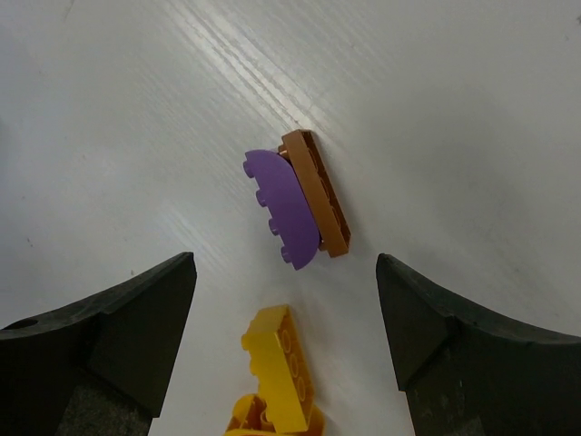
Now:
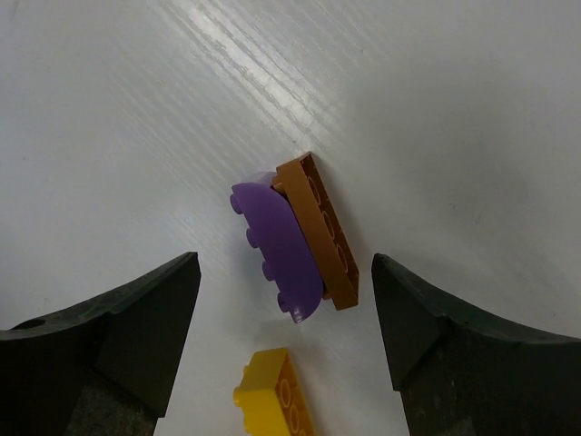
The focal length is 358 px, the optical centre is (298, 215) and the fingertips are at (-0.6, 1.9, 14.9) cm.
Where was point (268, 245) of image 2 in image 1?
[275, 203]
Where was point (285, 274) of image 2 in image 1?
[288, 229]
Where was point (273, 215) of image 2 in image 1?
[279, 177]
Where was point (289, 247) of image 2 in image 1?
[292, 204]
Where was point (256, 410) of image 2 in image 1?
[261, 353]
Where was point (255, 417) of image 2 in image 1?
[260, 359]
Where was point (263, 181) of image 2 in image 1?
[271, 150]
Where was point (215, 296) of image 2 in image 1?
[225, 259]
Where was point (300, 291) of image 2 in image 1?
[300, 243]
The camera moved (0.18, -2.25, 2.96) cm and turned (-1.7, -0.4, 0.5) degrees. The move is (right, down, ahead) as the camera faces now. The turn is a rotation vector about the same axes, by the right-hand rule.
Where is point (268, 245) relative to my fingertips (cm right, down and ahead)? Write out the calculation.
Match in image 1: (275, 203)
Lens distortion: small
Without the rotation = (275, 203) rotated by (1.7, 0.4, -0.5) degrees = (277, 193)
Parallax in y = 193 - 245 = -52 px
Pixels from centre = 193 - 215 = -22 px
Depth = (focal length × move down - pixels from centre × move ahead) / parallax = (358 × (-2.25) - (-22) × 2.96) / (-52) = (-805.5 - (-65.12)) / (-52) = -740.38 / (-52) = 14.2 cm
Right of the camera = (x - centre x) × depth / focal length = (268 - 298) × 14.2 / 358 = -1.2 cm
Down from the camera = (y - centre y) × depth / focal length = (245 - 215) × 14.2 / 358 = 1.2 cm
From the fingertips = (right, down, depth) - fingertips = (-1.2, 1.2, 14.2) - (-0.6, 1.9, 14.9) = (-0.6, -0.7, -0.7) cm
Would closing now pinch that exact spot? maybe
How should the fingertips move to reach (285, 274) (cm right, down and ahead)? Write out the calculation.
Match in image 1: (288, 229)
Lens distortion: small
Without the rotation = (288, 229) rotated by (1.7, 0.4, -0.5) degrees = (291, 218)
Parallax in y = 218 - 274 = -56 px
Pixels from centre = 218 - 215 = 3 px
Depth = (focal length × move down - pixels from centre × move ahead) / parallax = (358 × (-2.25) - 3 × 2.96) / (-56) = (-805.5 - 8.88) / (-56) = -814.38 / (-56) = 14.5 cm
Right of the camera = (x - centre x) × depth / focal length = (285 - 298) × 14.5 / 358 = -0.5 cm
Down from the camera = (y - centre y) × depth / focal length = (274 - 215) × 14.5 / 358 = 2.4 cm
From the fingertips = (right, down, depth) - fingertips = (-0.5, 2.4, 14.5) - (-0.6, 1.9, 14.9) = (0.1, 0.5, -0.4) cm
Would closing now pinch that exact spot? yes
